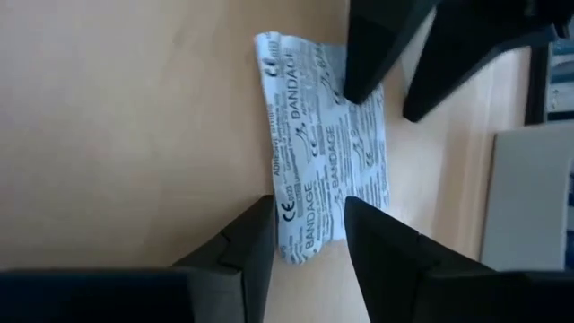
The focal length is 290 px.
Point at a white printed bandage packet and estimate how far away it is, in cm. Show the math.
Pixel: (327, 130)
Opposite edges: (316, 43), (338, 239)
Apparent span = √((338 - 316)² + (239 - 43)²) = 197 px
Physical span ≈ 8.4 cm
Distance from the camera = focal length × physical span / apparent span = 290 × 8.4 / 197 = 12.4 cm
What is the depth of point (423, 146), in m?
0.190
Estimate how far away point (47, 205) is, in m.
0.064
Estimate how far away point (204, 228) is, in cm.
9.0
